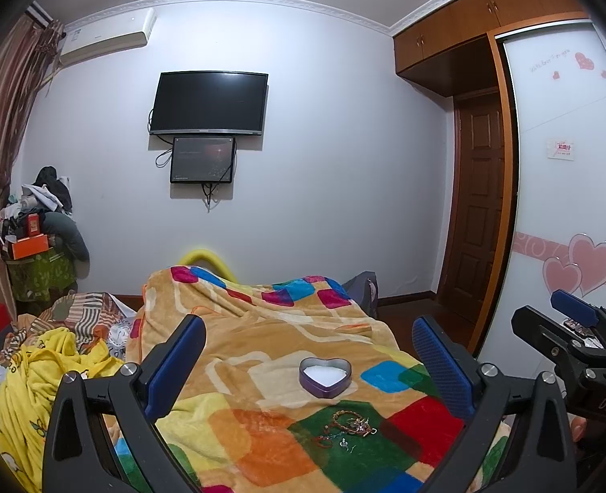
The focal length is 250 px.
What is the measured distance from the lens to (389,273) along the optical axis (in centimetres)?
200.5

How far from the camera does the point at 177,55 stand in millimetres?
1133

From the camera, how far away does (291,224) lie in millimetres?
1654

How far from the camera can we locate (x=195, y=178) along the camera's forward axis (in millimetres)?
1335

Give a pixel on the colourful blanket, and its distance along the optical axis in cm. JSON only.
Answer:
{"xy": [268, 350], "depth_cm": 49.8}

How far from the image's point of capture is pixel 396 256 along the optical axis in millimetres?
1984

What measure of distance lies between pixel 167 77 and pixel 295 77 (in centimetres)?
86.1

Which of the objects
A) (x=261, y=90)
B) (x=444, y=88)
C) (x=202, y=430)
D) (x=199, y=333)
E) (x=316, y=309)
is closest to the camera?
(x=199, y=333)

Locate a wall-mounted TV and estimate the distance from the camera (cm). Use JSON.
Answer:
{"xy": [208, 104], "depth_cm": 124.6}

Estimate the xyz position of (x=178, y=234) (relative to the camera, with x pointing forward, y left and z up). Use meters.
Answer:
(1.447, 0.799, 0.079)

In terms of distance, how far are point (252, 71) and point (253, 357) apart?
1654 millimetres

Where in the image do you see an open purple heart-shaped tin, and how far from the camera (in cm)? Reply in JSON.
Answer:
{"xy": [325, 376], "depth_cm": 42.1}

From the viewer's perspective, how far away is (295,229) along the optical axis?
1.670 metres

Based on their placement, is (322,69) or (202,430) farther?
(322,69)

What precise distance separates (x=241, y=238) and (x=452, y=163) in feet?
6.351

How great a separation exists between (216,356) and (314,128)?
1.514 meters

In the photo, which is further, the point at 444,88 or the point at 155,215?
the point at 444,88

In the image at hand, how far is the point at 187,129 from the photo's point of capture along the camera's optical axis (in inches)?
49.14

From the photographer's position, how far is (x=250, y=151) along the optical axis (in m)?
1.465

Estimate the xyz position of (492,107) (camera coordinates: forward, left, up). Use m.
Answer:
(1.341, -1.549, 1.147)
